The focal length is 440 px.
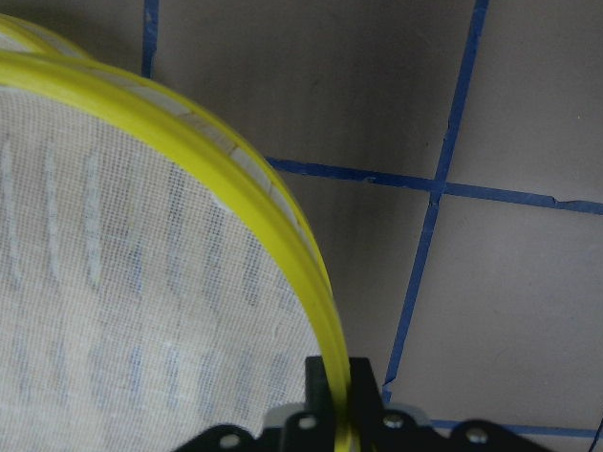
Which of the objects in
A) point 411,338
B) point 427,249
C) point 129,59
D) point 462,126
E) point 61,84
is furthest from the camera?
point 411,338

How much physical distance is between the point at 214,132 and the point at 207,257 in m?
0.049

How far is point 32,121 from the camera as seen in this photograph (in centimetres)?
14.1

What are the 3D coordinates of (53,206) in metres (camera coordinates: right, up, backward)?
(-0.085, 0.007, -0.153)

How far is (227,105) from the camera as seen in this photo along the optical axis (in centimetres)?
33.7

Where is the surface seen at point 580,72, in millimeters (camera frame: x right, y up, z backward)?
(220, 122, -343)

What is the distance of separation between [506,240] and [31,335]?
35.7 centimetres

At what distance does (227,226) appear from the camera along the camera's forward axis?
15.3cm

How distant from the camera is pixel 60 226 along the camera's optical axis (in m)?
0.155

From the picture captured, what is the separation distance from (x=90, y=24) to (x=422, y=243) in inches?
12.15

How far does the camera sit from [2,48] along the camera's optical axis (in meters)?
0.225

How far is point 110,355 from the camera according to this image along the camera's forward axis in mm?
172

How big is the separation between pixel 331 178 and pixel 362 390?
0.243 metres

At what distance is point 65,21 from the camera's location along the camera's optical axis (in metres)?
0.313

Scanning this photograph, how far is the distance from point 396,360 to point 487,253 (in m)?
0.131

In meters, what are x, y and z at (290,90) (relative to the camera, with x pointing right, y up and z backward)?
(-0.009, 0.104, -0.336)

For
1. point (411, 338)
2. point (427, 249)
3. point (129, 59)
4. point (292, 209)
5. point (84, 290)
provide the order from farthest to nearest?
point (411, 338) > point (427, 249) > point (129, 59) > point (84, 290) > point (292, 209)

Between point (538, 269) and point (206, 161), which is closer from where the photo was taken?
point (206, 161)

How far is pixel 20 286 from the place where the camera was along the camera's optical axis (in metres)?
0.164

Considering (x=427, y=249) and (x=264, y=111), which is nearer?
(x=264, y=111)

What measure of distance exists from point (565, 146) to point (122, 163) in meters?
0.354

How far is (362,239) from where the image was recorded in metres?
0.378

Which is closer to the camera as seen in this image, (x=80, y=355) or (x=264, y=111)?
(x=80, y=355)
